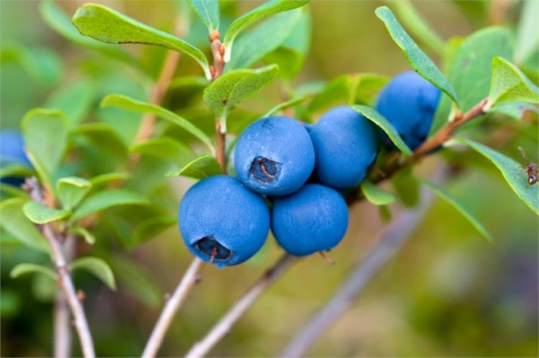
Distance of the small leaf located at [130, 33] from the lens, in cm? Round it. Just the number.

9

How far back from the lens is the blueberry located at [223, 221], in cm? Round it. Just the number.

9

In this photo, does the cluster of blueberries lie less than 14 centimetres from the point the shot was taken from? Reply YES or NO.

YES

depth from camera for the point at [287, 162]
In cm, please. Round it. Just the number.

9

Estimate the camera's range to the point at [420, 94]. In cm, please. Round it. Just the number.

11

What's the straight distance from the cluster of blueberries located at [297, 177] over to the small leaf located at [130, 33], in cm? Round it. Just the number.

2

